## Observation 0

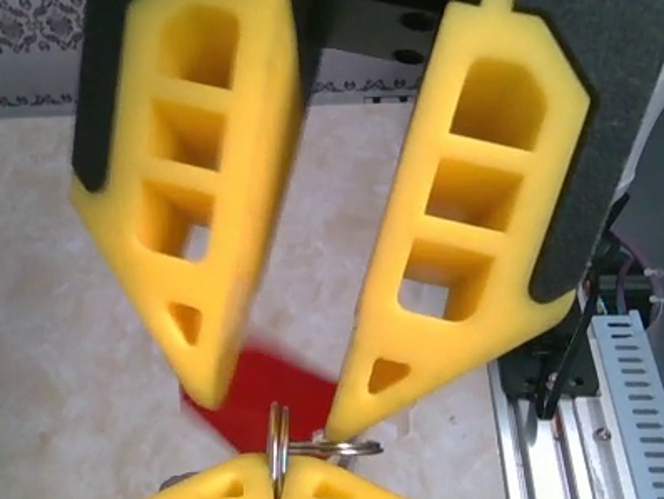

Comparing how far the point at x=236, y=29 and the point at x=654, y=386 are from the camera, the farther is the point at x=654, y=386.
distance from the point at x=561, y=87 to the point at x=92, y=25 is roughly sixty-three millimetres
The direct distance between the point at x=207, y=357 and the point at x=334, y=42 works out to seventy-seven millimetres.
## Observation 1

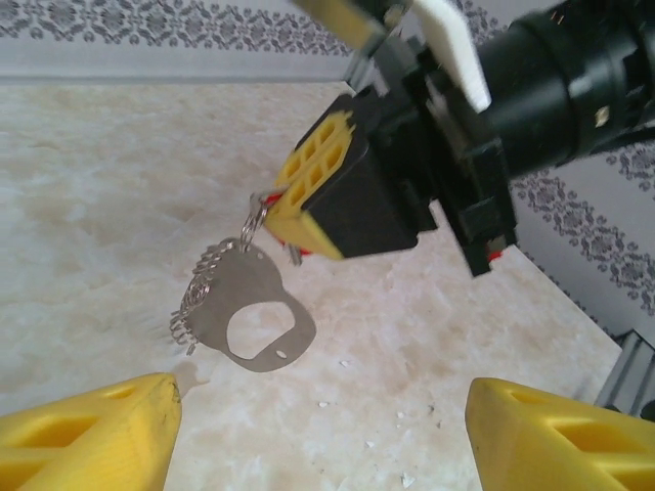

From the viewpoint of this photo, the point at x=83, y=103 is five hundred eight millimetres away.
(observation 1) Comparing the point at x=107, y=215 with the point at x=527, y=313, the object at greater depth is the point at x=527, y=313.
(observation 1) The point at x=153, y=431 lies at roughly eighty-one millimetres from the camera.
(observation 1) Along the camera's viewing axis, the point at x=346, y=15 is one hundred seventeen millimetres out.
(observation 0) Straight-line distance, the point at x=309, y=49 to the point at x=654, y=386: five hundred three millimetres.
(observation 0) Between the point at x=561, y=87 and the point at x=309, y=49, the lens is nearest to the point at x=561, y=87.
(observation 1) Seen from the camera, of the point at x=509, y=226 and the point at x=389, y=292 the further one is the point at x=389, y=292.
